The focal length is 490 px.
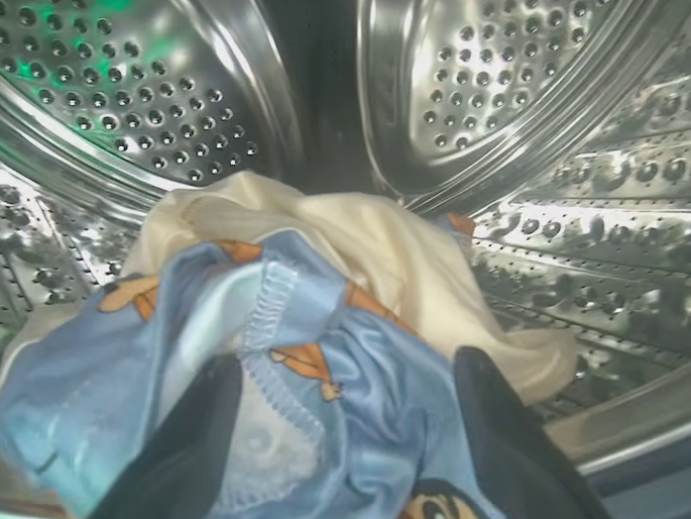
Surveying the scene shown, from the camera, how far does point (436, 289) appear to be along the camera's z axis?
6.20 inches

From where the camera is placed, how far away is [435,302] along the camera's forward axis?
15.5 cm

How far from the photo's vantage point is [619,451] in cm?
12.8

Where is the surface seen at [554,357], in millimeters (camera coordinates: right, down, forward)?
(70, 33, 160)

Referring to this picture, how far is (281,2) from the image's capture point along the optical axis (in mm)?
313

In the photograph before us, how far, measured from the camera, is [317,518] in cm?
10.5

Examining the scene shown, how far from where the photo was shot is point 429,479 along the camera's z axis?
0.362 ft

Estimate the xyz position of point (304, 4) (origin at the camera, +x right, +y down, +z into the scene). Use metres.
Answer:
(-0.024, -0.154, 0.313)

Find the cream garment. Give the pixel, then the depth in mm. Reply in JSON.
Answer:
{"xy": [402, 256], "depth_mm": 159}

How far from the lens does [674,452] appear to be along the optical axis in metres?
0.12

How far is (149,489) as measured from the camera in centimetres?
6.9

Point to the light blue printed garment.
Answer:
[141, 397]
